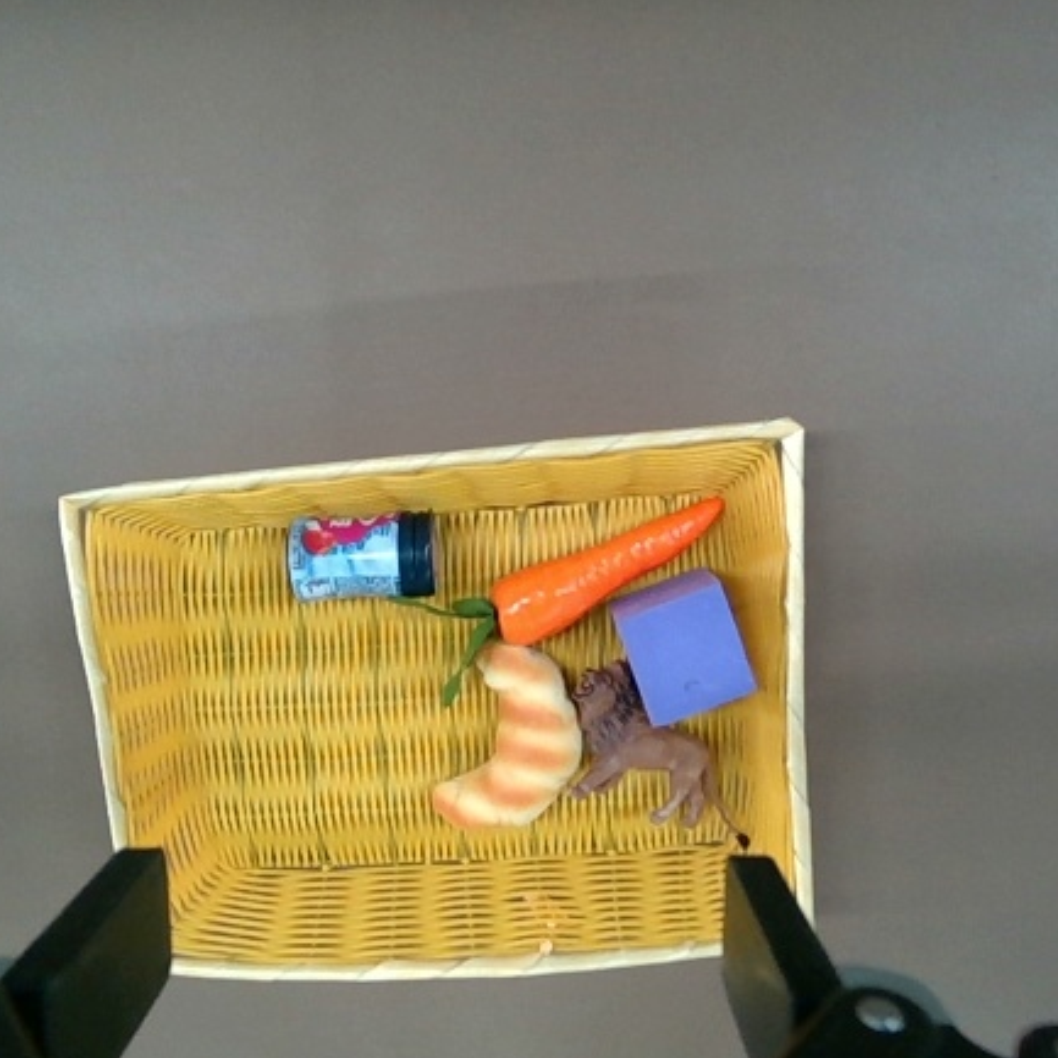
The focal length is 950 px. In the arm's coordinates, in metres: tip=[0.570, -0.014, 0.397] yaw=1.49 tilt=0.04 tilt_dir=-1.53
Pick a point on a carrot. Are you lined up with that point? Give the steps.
Carrot: pixel (538, 599)
Going straight down, the gripper lands at: (523, 553)
Error right in the image ≈ 0.009 m
Error up in the image ≈ -0.021 m
Image right, in the arm's axes = (cos(yaw), sin(yaw)) = (cos(1.49), sin(1.49)) = (0.081, 0.997)
Image up, in the arm's axes = (-sin(yaw), cos(yaw)) = (-0.997, 0.081)
Move = error right * image right + error up * image up = 0.009 * (0.081, 0.997) + (-0.021) * (-0.997, 0.081) = (0.022, 0.007) m
New position = tip + move = (0.570, -0.014) + (0.022, 0.007) = (0.592, -0.007) m
Length of the move = sqrt(0.022^2 + 0.007^2) = 0.023 m
Lined up (within 0.02 m)? 0.023 >= 0.02, so no
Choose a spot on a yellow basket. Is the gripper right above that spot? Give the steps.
Yellow basket: pixel (277, 736)
Going straight down, the gripper lands at: (523, 553)
Error right in the image ≈ -0.152 m
Error up in the image ≈ -0.111 m
Image right, in the arm's axes = (cos(yaw), sin(yaw)) = (cos(1.49), sin(1.49)) = (0.081, 0.997)
Image up, in the arm's axes = (-sin(yaw), cos(yaw)) = (-0.997, 0.081)
Move = error right * image right + error up * image up = -0.152 * (0.081, 0.997) + (-0.111) * (-0.997, 0.081) = (0.098, -0.161) m
New position = tip + move = (0.570, -0.014) + (0.098, -0.161) = (0.668, -0.175) m
Length of the move = sqrt(0.098^2 + (-0.161)^2) = 0.188 m
Lined up (within 0.02 m)? 0.188 >= 0.02, so no
